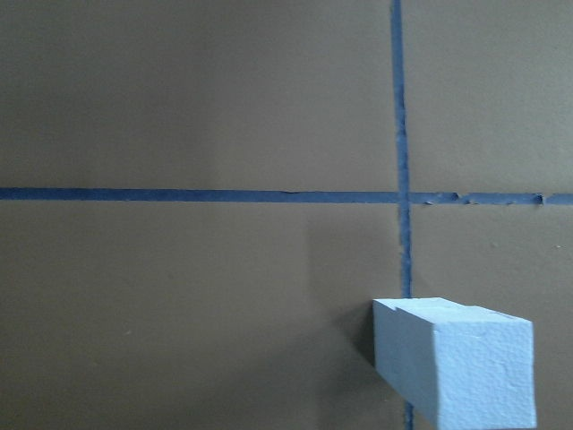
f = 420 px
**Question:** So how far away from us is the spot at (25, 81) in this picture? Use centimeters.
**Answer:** That's 32.0 centimeters.

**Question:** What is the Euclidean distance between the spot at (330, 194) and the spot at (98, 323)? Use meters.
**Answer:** Around 0.208 meters, point to point.

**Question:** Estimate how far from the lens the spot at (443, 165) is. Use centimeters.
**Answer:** It's about 35.0 centimeters away.

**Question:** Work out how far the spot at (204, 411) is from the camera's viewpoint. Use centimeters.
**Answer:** Approximately 32.9 centimeters.

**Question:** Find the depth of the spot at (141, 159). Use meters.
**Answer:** Estimated at 0.327 meters.

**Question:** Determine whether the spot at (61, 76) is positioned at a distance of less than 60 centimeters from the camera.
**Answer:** yes

